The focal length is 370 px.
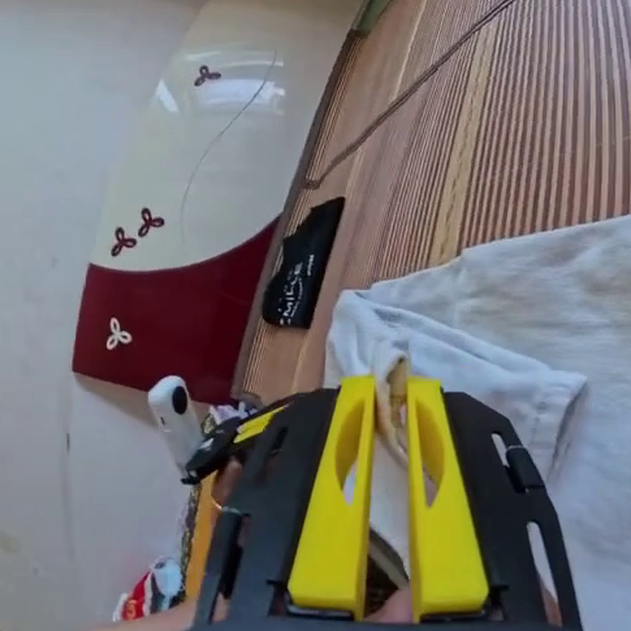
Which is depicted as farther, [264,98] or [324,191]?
[264,98]

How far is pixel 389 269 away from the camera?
661 millimetres

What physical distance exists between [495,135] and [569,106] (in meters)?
0.130

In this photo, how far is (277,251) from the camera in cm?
166.2

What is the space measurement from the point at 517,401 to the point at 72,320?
185.2cm

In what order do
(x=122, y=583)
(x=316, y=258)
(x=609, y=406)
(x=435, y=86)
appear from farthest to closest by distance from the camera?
1. (x=122, y=583)
2. (x=316, y=258)
3. (x=435, y=86)
4. (x=609, y=406)

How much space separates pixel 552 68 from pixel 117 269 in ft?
5.583

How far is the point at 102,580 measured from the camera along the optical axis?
1.554 metres

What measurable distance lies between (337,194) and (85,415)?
150.2 cm

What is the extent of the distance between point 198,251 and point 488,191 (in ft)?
4.613

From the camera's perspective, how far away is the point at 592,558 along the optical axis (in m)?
0.173

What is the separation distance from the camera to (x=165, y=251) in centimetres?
160.4

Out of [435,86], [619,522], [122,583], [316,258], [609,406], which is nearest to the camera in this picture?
[619,522]

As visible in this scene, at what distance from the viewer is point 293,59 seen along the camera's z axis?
1717mm

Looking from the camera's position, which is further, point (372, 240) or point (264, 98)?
point (264, 98)

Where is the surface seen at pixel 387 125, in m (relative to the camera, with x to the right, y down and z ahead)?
(0.170, -0.517, 0.924)

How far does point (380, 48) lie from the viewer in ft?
4.219

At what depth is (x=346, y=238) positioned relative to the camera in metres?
0.974

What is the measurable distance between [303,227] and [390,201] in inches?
25.81

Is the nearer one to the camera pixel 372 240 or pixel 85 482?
pixel 372 240

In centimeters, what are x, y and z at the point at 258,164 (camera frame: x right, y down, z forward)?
(-28.3, -70.1, 167.3)

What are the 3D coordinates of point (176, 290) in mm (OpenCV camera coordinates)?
(-618, -121, 1606)

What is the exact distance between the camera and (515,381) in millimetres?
255
